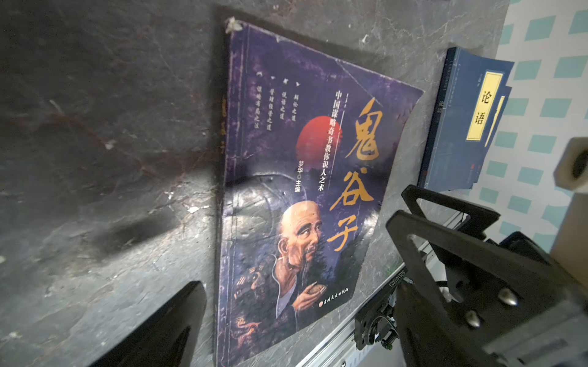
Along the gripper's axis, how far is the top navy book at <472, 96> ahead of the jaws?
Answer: around 246 mm
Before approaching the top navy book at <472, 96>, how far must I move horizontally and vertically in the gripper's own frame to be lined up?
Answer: right 250 mm / up 54 mm
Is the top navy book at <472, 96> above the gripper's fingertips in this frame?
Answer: yes
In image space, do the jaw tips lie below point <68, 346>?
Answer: no
